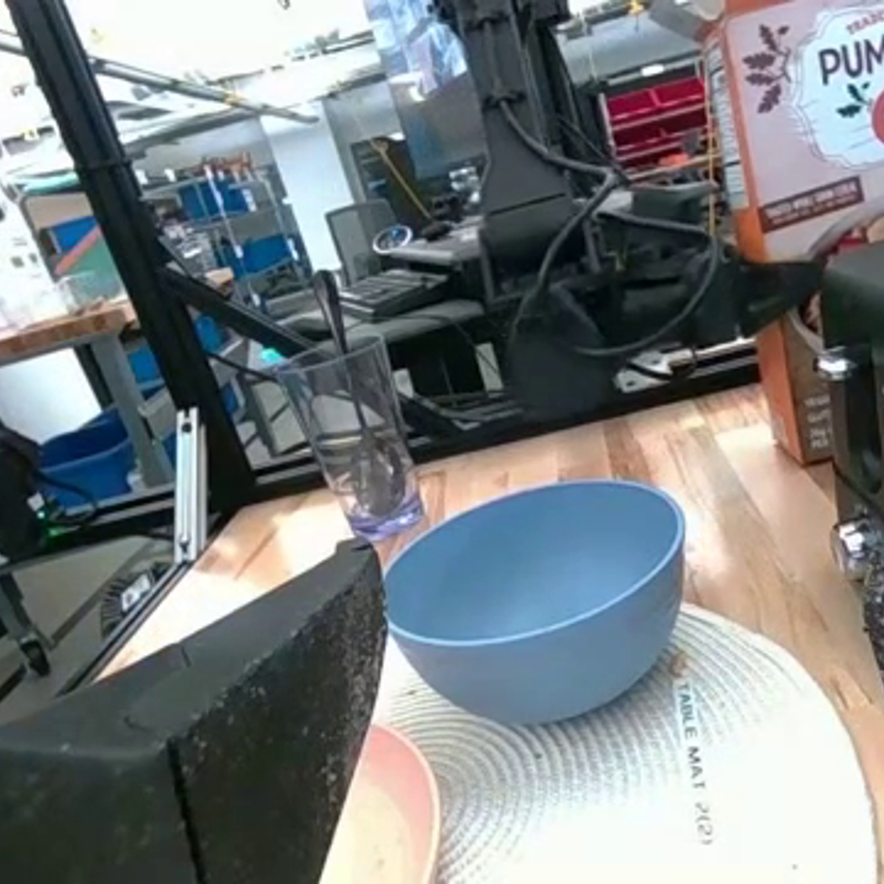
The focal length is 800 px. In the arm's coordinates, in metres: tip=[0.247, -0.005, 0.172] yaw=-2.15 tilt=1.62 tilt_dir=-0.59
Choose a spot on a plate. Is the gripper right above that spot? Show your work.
Plate: pixel (386, 836)
Spot straight below the gripper: below the image
Gap right in the image ≈ -0.123 m
Gap up in the image ≈ 0.157 m
Image right, in the arm's axes = (cos(yaw), sin(yaw)) = (cos(-2.15), sin(-2.15)) = (-0.547, -0.837)
Image up, in the arm's axes = (-sin(yaw), cos(yaw)) = (0.837, -0.547)
Move = gap right × image right + gap up × image up = -0.123 × (-0.547, -0.837) + 0.157 × (0.837, -0.547) = (0.199, 0.017) m
Target = tip + move = (0.247, -0.005) + (0.199, 0.017) = (0.446, 0.012) m
Distance to move = √(0.199² + 0.017²) = 0.200 m
Lined up (within 0.02 m)? 0.200 ≥ 0.02, so no
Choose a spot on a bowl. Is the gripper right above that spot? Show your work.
Bowl: pixel (534, 590)
Spot straight below the gripper: below the image
Gap right in the image ≈ -0.060 m
Gap up in the image ≈ 0.296 m
Image right, in the arm's axes = (cos(yaw), sin(yaw)) = (cos(-2.15), sin(-2.15)) = (-0.547, -0.837)
Image up, in the arm's axes = (-sin(yaw), cos(yaw)) = (0.837, -0.547)
Move = gap right × image right + gap up × image up = -0.060 × (-0.547, -0.837) + 0.296 × (0.837, -0.547) = (0.281, -0.112) m
Target = tip + move = (0.247, -0.005) + (0.281, -0.112) = (0.528, -0.117) m
Distance to move = √(0.281² + (-0.112)²) = 0.302 m
Lined up (within 0.02 m)? 0.302 ≥ 0.02, so no
